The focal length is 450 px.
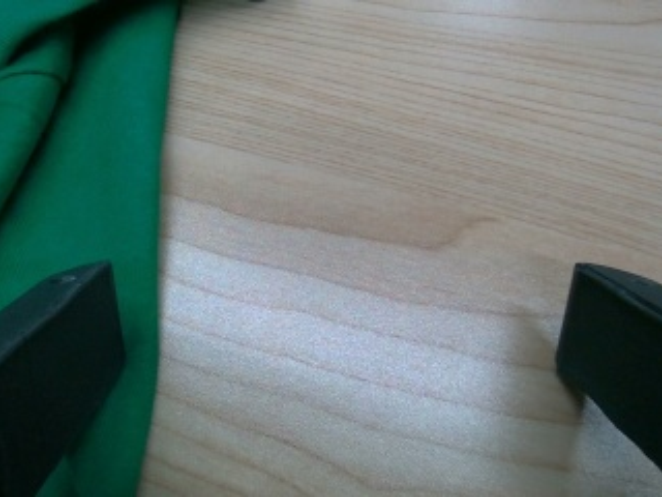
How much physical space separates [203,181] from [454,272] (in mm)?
68

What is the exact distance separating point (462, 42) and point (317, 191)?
0.07 meters

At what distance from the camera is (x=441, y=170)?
12.2cm

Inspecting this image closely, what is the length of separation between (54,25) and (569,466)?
16.6 cm

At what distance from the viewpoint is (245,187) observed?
11.7cm

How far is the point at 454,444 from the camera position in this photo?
91mm

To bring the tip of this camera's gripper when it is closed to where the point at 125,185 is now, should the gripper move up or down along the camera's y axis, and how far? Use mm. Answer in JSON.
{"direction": "up", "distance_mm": 23}

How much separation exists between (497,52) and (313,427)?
124 millimetres

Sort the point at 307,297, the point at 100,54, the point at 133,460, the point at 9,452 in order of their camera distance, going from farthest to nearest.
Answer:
1. the point at 100,54
2. the point at 307,297
3. the point at 133,460
4. the point at 9,452

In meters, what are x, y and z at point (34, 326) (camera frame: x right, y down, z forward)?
(-0.043, 0.011, 0.062)

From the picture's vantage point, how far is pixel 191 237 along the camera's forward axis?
0.11 metres

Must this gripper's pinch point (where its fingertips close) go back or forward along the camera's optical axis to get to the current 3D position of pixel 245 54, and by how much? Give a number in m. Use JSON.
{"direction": "forward", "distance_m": 0.027}

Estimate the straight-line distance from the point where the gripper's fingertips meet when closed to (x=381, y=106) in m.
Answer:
0.06

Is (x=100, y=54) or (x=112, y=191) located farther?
(x=100, y=54)

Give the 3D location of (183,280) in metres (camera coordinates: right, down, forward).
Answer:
(-0.035, 0.008, 0.104)

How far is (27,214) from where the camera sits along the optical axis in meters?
0.10

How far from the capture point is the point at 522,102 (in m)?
0.13

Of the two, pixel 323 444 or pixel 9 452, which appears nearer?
pixel 9 452

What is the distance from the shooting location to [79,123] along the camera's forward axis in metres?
0.11

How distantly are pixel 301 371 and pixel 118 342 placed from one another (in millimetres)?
37

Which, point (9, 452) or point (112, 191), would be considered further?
point (112, 191)

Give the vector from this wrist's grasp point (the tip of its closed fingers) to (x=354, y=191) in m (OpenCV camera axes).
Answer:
(0.005, -0.023, 0.005)

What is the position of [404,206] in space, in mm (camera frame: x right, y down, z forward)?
(18, -11, 116)

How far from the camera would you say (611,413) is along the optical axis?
0.245ft

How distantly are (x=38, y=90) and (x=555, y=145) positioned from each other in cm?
14.0

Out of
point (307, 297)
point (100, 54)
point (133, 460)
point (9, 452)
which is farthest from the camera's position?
point (100, 54)

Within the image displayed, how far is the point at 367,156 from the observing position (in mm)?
123
